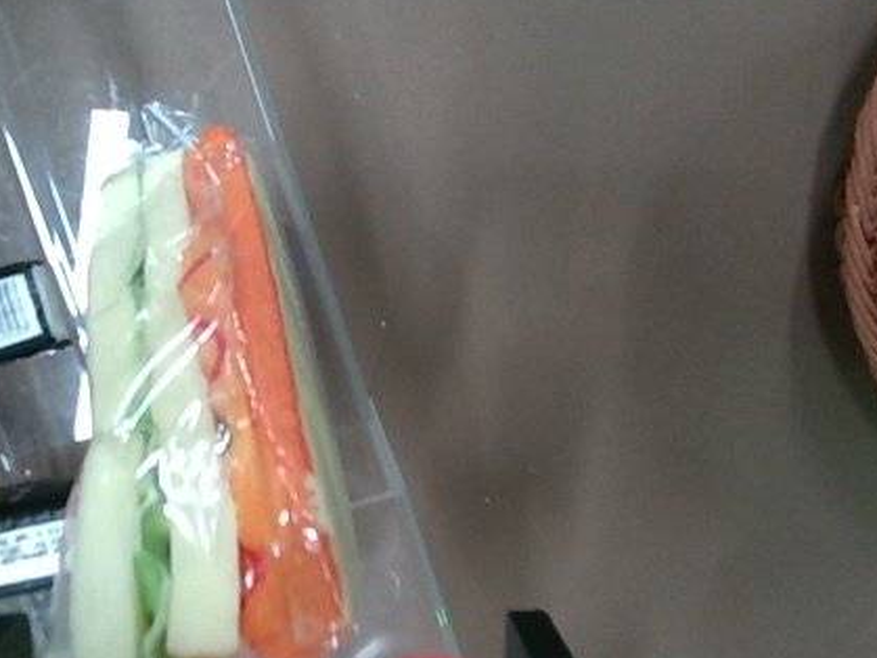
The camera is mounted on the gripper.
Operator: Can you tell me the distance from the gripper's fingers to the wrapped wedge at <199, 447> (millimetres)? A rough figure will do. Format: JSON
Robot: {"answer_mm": 38}
